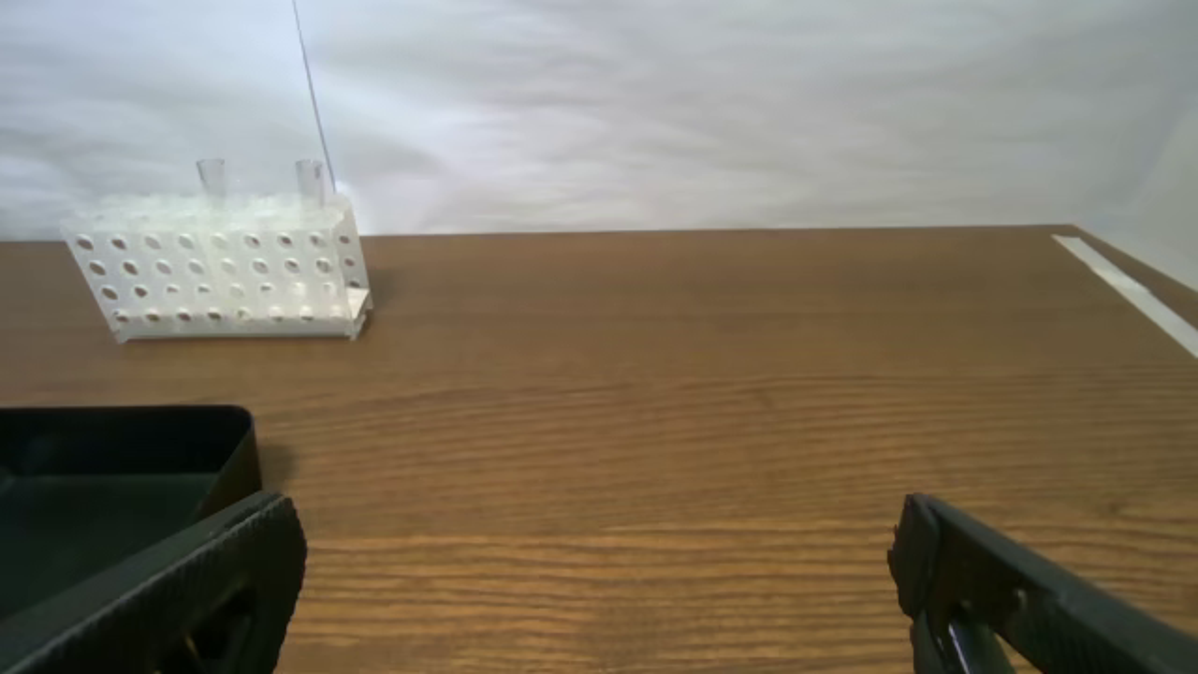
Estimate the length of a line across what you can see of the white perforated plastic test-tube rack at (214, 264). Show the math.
Actual size ≈ 19.0 cm
Edge pixels: (74, 253), (360, 248)
Apparent size = √((360 − 74)² + (253 − 248)²) = 286 px
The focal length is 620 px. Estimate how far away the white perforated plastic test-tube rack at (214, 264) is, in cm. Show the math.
Depth = focal length × actual size / apparent size = 620 × 19.0 / 286 = 41.2 cm
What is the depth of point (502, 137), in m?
0.576
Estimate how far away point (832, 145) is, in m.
0.593
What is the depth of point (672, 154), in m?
0.593
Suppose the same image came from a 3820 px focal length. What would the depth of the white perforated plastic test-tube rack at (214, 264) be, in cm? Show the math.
Depth = focal length × actual size / apparent size = 3820 × 19.0 / 286 = 253.8 cm
